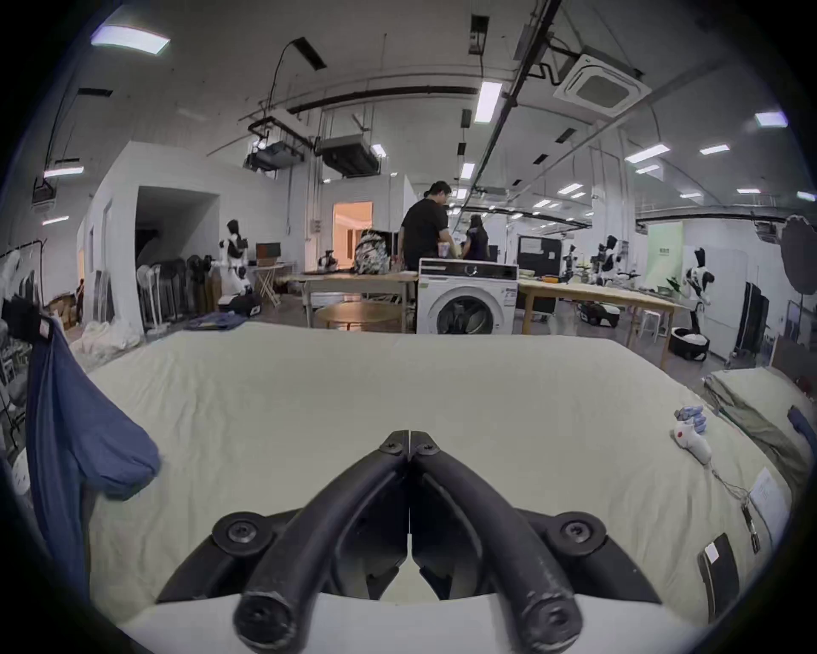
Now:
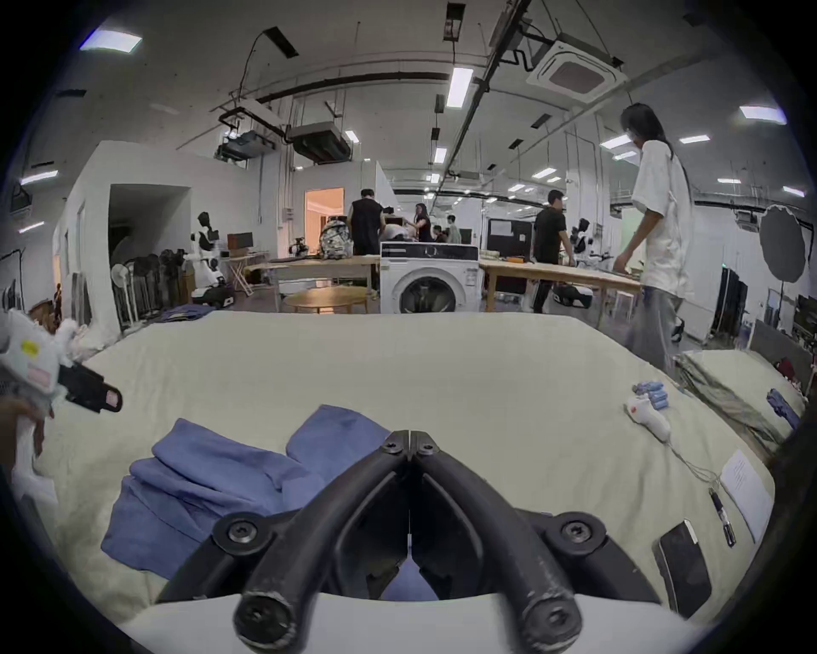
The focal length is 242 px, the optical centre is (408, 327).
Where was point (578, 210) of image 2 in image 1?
[603, 227]
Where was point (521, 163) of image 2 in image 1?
[546, 179]
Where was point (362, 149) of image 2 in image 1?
[390, 163]
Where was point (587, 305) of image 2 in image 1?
[614, 325]
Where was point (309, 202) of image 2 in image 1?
[337, 215]
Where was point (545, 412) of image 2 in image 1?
[602, 440]
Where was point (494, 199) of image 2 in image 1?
[519, 215]
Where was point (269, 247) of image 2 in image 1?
[297, 258]
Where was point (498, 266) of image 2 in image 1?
[535, 286]
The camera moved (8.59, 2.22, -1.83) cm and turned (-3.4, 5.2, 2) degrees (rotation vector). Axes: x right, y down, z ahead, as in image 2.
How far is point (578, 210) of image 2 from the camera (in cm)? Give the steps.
In image 1: (603, 227)
Lens distortion: too large to triangulate
Depth ~ 482.0 cm
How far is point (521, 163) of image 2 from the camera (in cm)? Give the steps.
In image 1: (546, 179)
Lens distortion: too large to triangulate
Depth ~ 642.1 cm
